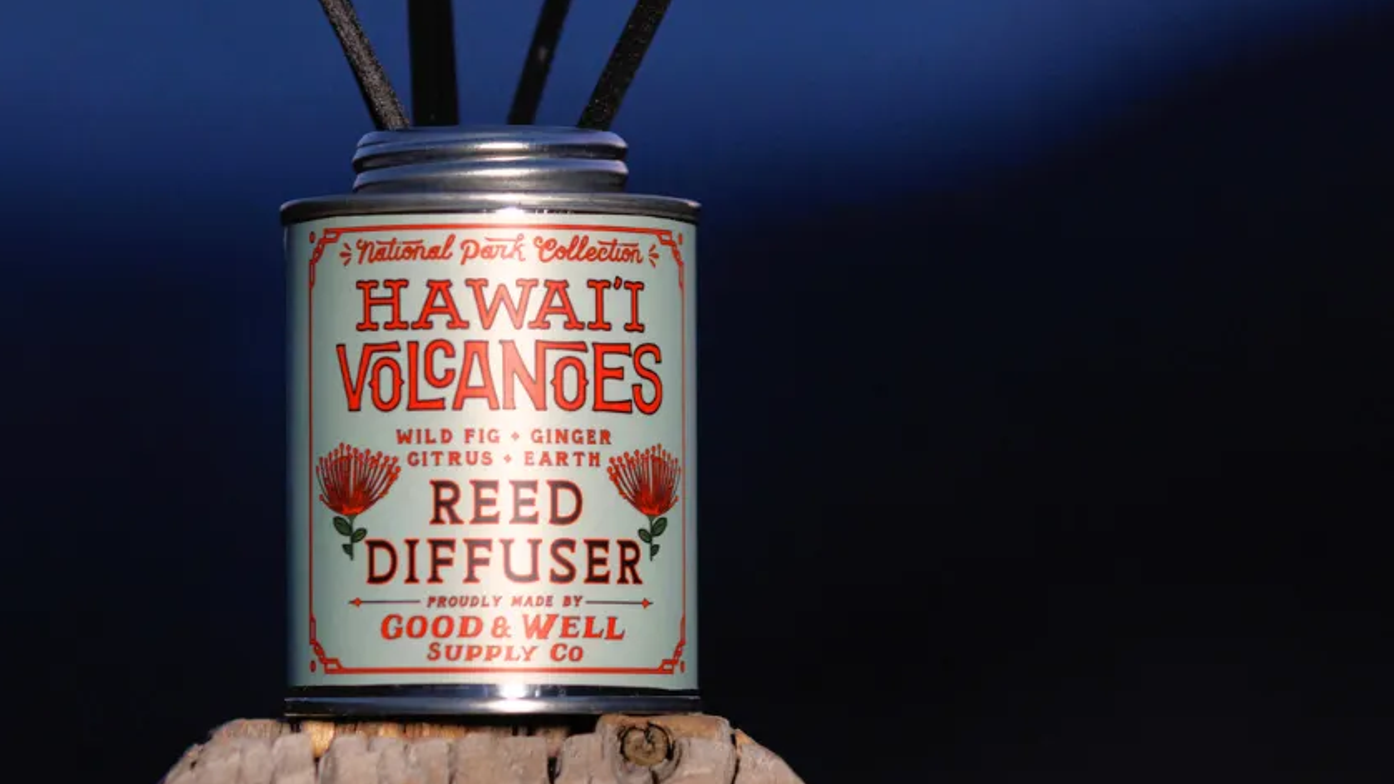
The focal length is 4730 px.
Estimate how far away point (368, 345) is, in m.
0.71
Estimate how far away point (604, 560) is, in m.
0.70
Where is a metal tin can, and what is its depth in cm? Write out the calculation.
Pixel: (489, 433)
Endpoints: (489, 132), (489, 713)
Span in pixels = 713 - 132 = 581 px
Real span ≈ 8.7 cm
Depth = focal length · real span / span in pixels = 4730 · 8.7 / 581 = 70.8 cm
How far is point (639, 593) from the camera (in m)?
0.71
